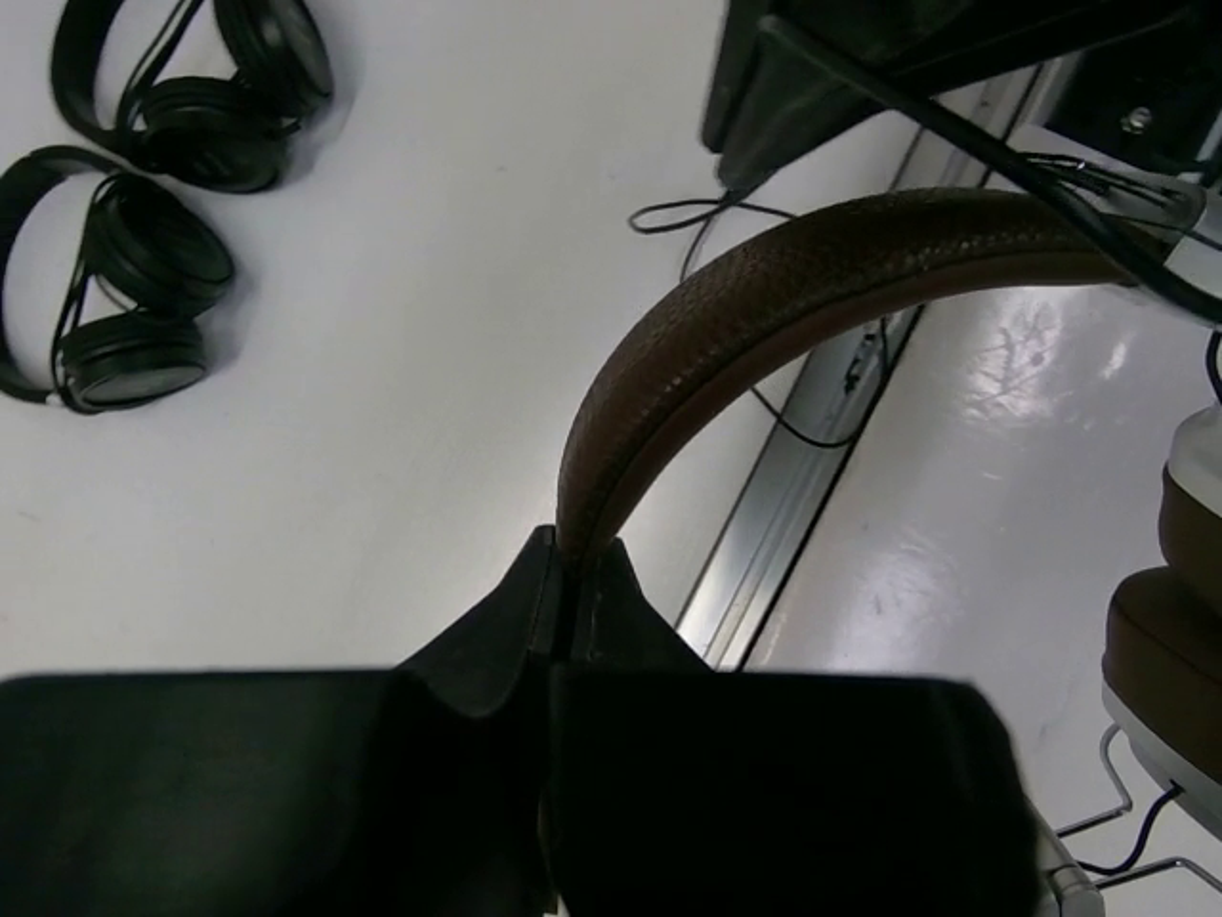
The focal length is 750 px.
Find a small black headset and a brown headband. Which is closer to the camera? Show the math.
Small black headset: at (218, 134), depth ~ 37.6 cm
Brown headband: at (854, 262), depth ~ 11.0 cm
Compare the depths: 11.0 < 37.6
Answer: brown headband
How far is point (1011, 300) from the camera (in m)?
0.378
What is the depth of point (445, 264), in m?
0.419
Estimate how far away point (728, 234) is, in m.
0.400
